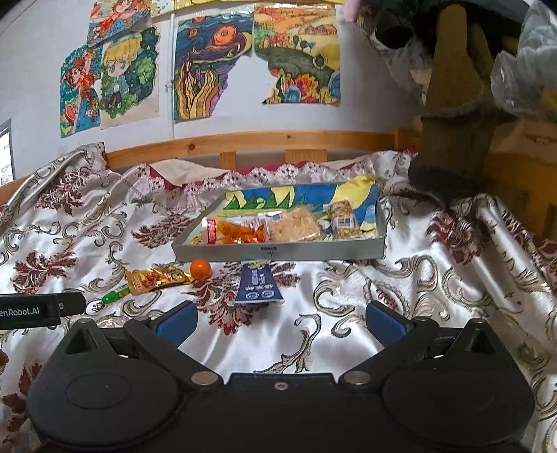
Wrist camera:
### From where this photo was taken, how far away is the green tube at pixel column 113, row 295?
31.3 centimeters from the camera.

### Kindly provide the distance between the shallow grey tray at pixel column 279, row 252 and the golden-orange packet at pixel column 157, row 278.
It's about 19.2 centimeters.

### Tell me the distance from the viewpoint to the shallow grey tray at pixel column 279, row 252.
The depth is 37.8 centimeters.

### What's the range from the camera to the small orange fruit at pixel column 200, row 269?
Approximately 37.8 centimeters.

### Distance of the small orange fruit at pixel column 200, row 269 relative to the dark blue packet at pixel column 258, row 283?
Straight line: 14.1 centimeters.

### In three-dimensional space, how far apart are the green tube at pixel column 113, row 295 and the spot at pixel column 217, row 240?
Straight line: 18.5 centimeters.

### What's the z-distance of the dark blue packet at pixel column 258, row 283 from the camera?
Maybe 27.6 centimeters.

